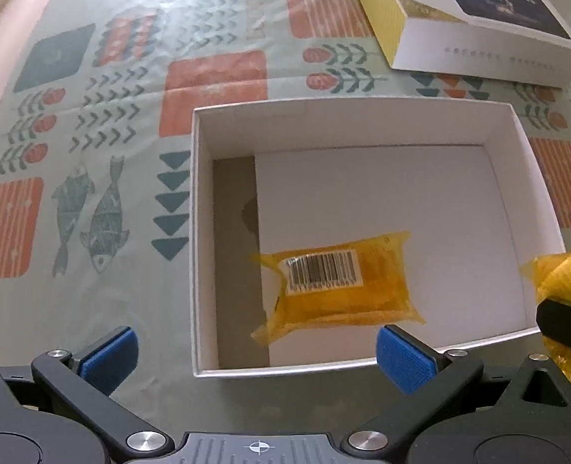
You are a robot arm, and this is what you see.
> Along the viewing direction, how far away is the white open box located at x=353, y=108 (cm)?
25.8 cm
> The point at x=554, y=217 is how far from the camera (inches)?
8.5 in
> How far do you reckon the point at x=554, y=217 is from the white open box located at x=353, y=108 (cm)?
16.7 cm
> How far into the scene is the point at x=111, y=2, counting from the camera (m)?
0.412 m
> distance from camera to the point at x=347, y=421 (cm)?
23.6 cm
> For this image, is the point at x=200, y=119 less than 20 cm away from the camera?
no
